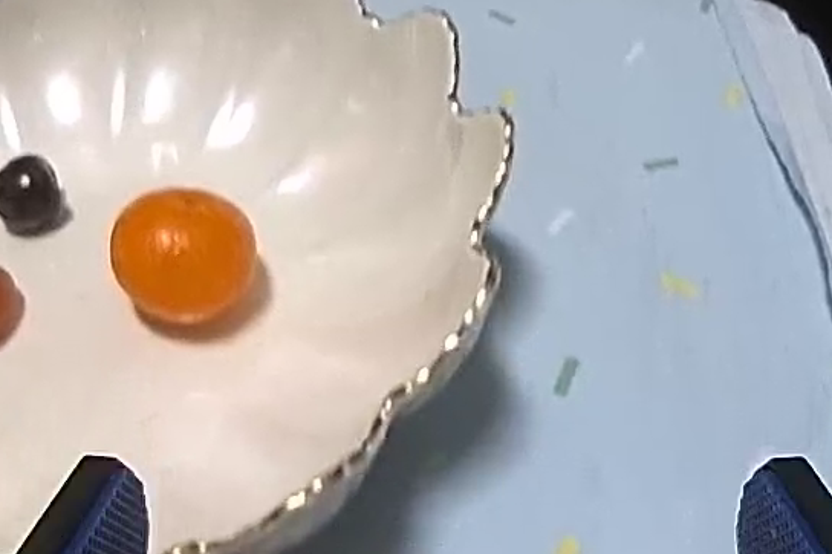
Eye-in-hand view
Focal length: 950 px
Who is nearer to the camera, the smaller mandarin at <185, 253> or the scalloped white bowl? Reply in plain English.
The smaller mandarin is closer to the camera.

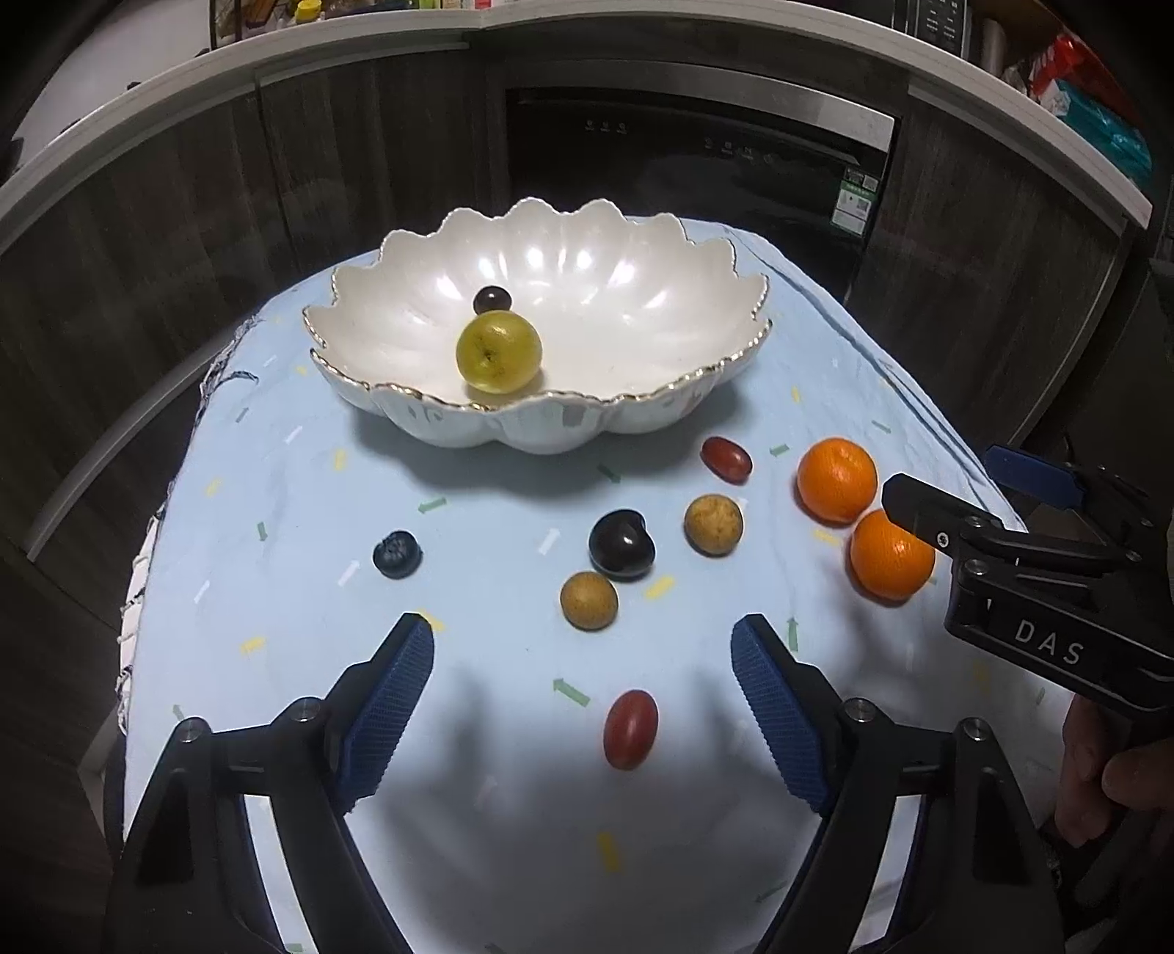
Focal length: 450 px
Who is nearer to the camera, the yellow-green fruit at <499, 349> or the dark fruit at <621, 548>? Reply in plain English.
The dark fruit is closer to the camera.

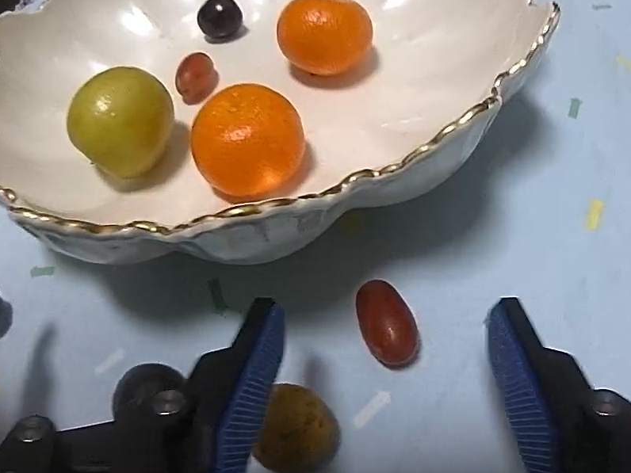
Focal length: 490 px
Who is nearer to the camera, the red oval fruit at <388, 329> or the dark round fruit at <221, 15>? Reply in plain English.
The red oval fruit is closer to the camera.

